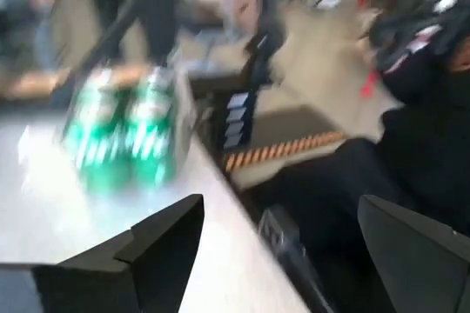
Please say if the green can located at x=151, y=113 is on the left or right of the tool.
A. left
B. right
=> A. left
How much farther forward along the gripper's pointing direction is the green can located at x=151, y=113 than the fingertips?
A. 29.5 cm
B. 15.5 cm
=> A. 29.5 cm
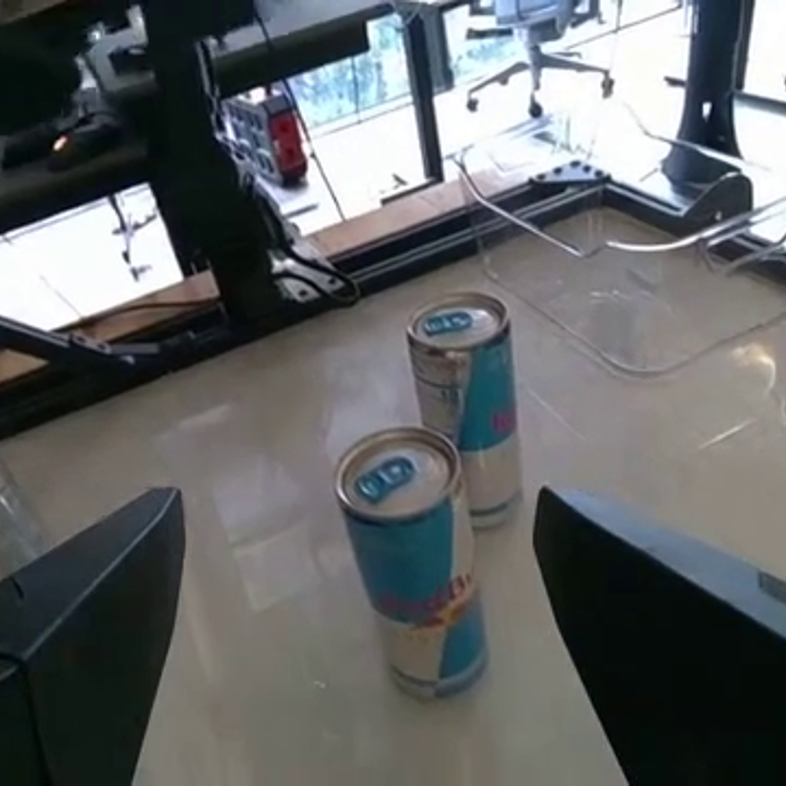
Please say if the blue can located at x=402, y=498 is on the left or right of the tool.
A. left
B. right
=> B. right
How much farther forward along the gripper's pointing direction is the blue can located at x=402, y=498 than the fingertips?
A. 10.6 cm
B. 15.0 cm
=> B. 15.0 cm
